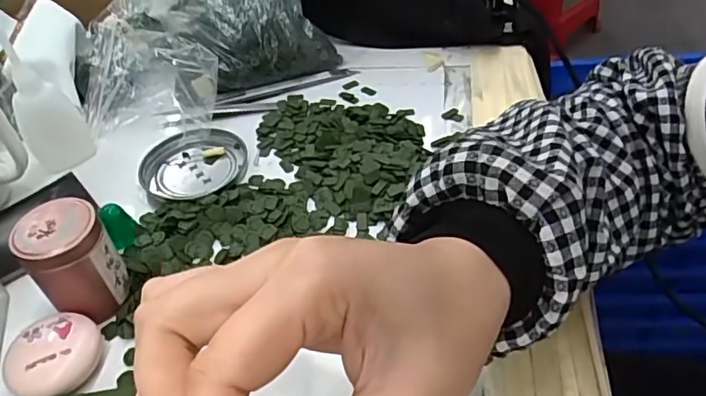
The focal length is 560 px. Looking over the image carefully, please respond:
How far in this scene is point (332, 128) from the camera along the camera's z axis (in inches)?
17.17

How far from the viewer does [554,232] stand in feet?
0.697

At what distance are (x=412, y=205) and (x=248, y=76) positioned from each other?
0.933 feet

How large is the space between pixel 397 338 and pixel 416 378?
13 mm

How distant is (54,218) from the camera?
307 millimetres

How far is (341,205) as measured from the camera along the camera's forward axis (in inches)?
15.04

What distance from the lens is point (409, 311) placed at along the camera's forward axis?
6.66 inches

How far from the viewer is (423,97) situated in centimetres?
47.5

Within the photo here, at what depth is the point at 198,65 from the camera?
0.422 metres

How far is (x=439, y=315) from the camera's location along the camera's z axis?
0.573 feet

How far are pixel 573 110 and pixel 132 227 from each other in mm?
289

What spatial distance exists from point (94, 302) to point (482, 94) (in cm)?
32.4

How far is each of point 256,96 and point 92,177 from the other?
0.520 feet

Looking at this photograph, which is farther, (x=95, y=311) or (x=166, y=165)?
(x=166, y=165)

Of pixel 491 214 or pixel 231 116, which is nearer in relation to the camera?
pixel 491 214

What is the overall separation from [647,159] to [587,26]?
194.0cm

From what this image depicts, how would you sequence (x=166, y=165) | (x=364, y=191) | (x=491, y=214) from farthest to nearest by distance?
1. (x=166, y=165)
2. (x=364, y=191)
3. (x=491, y=214)

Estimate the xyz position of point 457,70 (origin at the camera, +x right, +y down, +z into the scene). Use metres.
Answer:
(0.092, -0.113, 0.495)

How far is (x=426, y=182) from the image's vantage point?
237mm

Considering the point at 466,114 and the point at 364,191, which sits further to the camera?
the point at 466,114

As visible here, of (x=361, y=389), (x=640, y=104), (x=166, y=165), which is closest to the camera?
(x=361, y=389)

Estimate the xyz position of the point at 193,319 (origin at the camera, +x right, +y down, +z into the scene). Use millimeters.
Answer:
(-46, 35, 163)

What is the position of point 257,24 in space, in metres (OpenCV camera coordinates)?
(-0.080, -0.146, 0.469)
